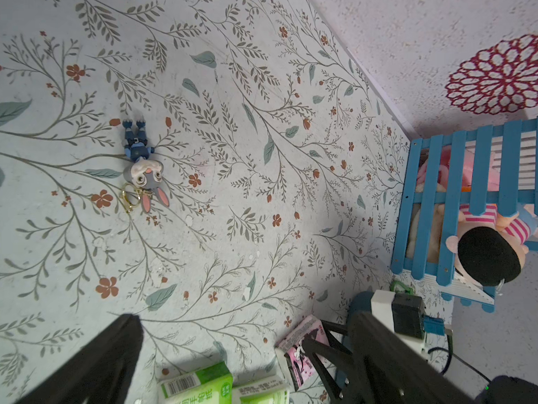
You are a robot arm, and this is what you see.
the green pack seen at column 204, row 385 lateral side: Left.
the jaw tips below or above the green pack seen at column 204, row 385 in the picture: Above.
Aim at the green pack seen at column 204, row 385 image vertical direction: Down.
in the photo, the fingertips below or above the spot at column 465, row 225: Below.
